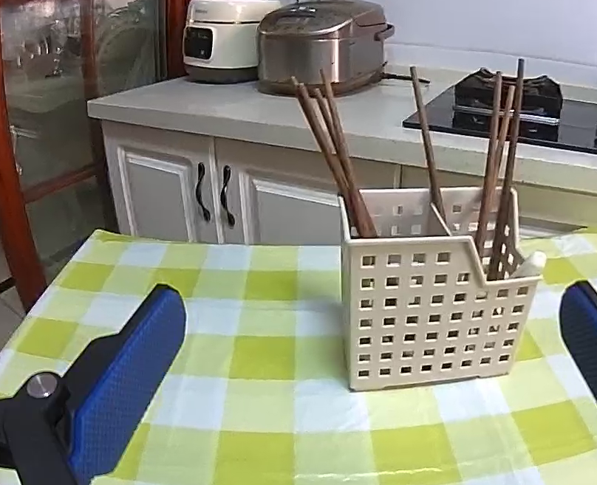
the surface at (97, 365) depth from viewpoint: 8 cm
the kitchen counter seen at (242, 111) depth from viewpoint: 85 cm
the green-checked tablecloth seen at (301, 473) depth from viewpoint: 29 cm
